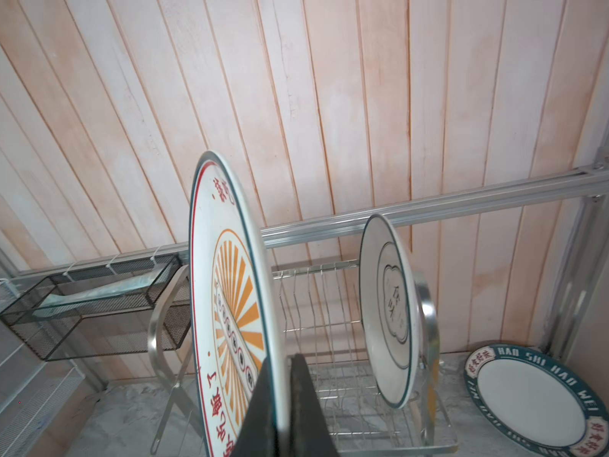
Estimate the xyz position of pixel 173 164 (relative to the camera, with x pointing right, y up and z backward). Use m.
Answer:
(-0.257, 0.116, -0.478)

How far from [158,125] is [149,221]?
202 mm

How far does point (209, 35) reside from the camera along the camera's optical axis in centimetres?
38.4

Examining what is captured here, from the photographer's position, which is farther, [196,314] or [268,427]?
[196,314]

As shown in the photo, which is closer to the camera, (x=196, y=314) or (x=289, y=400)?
(x=289, y=400)

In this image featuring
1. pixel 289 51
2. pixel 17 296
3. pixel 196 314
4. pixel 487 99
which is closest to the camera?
pixel 196 314

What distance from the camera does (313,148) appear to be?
463 millimetres

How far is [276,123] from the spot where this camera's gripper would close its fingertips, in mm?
416

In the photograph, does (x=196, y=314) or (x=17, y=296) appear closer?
(x=196, y=314)

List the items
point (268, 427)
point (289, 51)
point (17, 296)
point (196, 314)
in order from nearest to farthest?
1. point (268, 427)
2. point (196, 314)
3. point (289, 51)
4. point (17, 296)

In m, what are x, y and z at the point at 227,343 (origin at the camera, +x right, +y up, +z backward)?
(-0.052, -0.071, -0.168)

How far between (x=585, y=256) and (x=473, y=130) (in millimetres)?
319

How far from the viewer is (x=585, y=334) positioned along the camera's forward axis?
1.815ft

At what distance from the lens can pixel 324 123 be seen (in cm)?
44.4

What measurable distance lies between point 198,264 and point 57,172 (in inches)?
21.09

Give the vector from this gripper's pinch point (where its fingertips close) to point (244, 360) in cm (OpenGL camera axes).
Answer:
(-2.8, -2.2, -5.2)

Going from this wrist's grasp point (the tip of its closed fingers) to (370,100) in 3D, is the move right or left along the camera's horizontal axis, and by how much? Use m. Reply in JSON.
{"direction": "right", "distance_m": 0.114}

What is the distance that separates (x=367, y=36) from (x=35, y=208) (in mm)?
750

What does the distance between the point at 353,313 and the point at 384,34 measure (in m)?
0.52

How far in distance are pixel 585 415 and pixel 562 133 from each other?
463mm

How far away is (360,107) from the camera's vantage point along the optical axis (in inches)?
16.97

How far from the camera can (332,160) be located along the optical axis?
0.47m

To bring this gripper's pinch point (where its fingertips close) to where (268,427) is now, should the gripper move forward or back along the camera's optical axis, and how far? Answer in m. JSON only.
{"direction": "back", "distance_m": 0.033}

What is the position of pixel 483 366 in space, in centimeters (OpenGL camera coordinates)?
(39.1, -28.1, -59.7)

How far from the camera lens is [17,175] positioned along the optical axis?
49.0 centimetres

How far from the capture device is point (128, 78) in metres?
0.41

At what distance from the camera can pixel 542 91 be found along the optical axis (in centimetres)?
41.7
